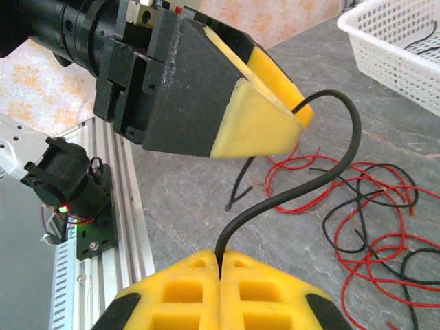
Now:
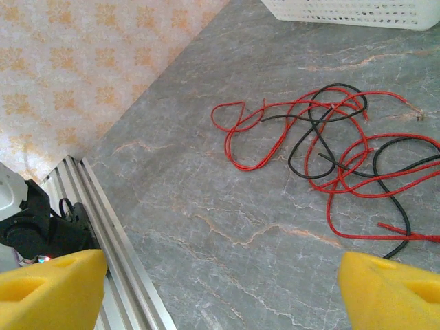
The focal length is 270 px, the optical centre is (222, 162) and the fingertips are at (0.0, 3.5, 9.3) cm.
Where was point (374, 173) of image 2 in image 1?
[401, 272]
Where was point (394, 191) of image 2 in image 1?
[414, 300]
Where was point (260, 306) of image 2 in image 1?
out of view
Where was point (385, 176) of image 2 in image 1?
[410, 280]
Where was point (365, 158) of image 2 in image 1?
[397, 254]
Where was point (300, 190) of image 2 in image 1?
[323, 254]
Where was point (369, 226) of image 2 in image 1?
[378, 320]
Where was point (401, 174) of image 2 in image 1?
[426, 288]
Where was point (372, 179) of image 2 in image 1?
[397, 277]
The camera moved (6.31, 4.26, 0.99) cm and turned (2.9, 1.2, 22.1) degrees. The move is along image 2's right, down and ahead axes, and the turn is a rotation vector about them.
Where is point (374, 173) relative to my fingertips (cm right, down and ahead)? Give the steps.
In image 1: (401, 272)
Lens distortion: small
Without the rotation = (401, 272) rotated by (-2.9, -1.2, -22.1) degrees = (426, 211)
Parallax in x = 426 - 374 = 52 px
Pixels from centre = 426 - 222 = 204 px
Depth = (focal length * move right - pixels from centre * move ahead) / parallax = (270 * 6.31 - 204 * 0.99) / 52 = (1703.7 - 201.96) / 52 = 1501.74 / 52 = 28.9 cm
Right of the camera = (x - centre x) * depth / focal length = (374 - 222) * 28.9 / 270 = 16.3 cm
Down from the camera = (y - centre y) * depth / focal length = (173 - 162) * 28.9 / 270 = 1.2 cm
From the fingertips = (right, down, depth) - fingertips = (16.3, 1.2, 28.9) - (0.0, 3.5, 9.3) = (16.3, -2.3, 19.6) cm
If I closed now, would that point be between the fingertips? no
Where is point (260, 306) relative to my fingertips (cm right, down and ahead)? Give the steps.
In image 1: out of view, so can't triangulate
Depth: about 27.6 cm
Right of the camera: about 3.9 cm
Down from the camera: about 14.9 cm
From the fingertips = (right, down, depth) - fingertips = (3.9, 14.9, 27.6) - (0.0, 3.5, 9.3) = (3.9, 11.4, 18.3) cm
If I closed now, would that point be between the fingertips? no
